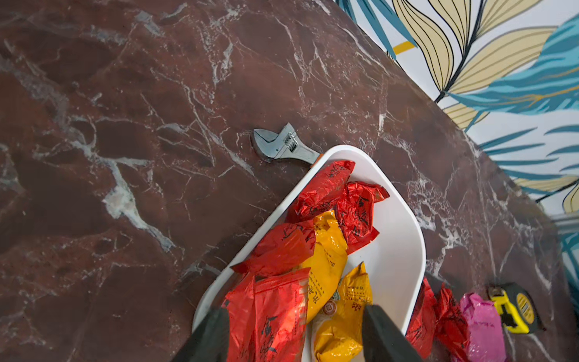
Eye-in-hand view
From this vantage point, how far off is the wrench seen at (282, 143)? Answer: Roughly 0.301 meters from the viewpoint.
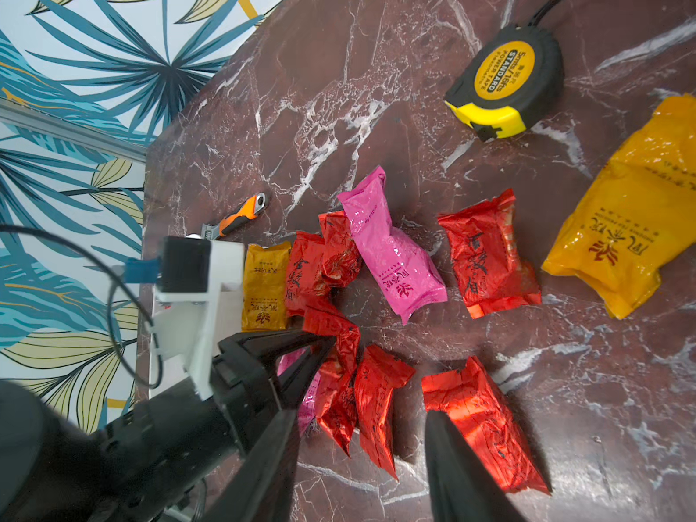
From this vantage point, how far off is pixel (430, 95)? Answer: Roughly 0.286 meters from the viewpoint.
